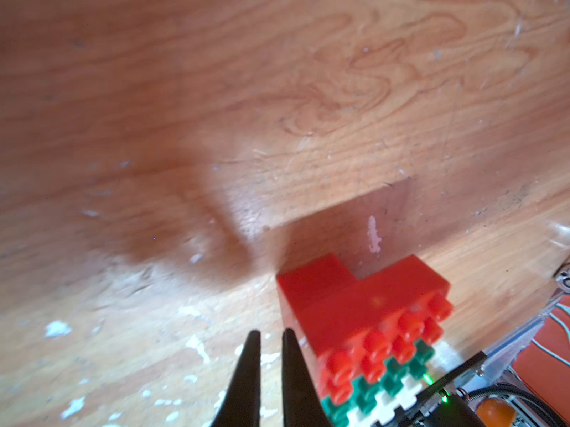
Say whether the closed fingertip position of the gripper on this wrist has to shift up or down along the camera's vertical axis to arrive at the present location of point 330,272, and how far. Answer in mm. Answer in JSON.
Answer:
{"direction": "up", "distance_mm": 22}

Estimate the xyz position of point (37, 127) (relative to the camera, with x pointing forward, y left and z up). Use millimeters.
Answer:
(53, 59, 19)

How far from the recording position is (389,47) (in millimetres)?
84

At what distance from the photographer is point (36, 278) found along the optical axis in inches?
2.66

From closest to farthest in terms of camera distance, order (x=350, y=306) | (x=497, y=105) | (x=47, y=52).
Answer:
(x=47, y=52) < (x=350, y=306) < (x=497, y=105)

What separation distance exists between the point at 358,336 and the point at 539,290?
42.1 cm

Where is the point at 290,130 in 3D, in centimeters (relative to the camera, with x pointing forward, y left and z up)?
(8.2, -0.2, 2.7)

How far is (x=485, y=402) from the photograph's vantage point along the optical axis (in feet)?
1.588

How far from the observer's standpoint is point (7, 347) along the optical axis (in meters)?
0.073

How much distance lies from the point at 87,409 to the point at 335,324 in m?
0.111

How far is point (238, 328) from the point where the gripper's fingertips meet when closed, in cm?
2.8

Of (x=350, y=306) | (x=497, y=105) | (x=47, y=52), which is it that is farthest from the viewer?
(x=497, y=105)

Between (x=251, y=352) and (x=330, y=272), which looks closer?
(x=251, y=352)

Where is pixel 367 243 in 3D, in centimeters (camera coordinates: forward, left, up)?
(13.1, -4.4, -1.5)

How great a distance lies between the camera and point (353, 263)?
0.440ft

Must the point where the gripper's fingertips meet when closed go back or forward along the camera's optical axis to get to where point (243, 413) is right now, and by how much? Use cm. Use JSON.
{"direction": "back", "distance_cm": 3.6}

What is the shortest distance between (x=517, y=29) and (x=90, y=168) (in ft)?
0.559

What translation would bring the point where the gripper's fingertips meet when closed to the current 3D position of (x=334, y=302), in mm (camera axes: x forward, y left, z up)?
(7, -26, 13)

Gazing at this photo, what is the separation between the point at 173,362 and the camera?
109 mm

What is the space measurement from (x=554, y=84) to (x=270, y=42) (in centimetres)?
16.8

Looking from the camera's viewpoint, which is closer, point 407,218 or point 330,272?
point 330,272

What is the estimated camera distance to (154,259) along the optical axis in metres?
0.082

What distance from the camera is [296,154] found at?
88 mm

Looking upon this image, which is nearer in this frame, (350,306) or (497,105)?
(350,306)

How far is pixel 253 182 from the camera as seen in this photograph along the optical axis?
0.085 m

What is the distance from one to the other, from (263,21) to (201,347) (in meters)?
0.124

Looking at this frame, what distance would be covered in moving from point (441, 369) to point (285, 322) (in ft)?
1.060
